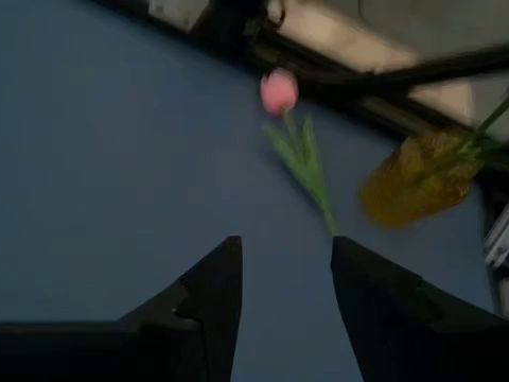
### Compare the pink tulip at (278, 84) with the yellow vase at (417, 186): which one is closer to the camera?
the yellow vase

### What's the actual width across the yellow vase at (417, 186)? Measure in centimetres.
6.7cm

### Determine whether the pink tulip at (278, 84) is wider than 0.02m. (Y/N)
Y

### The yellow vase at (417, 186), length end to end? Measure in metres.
0.103m

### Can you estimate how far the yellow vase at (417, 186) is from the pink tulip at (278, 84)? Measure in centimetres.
17.2cm

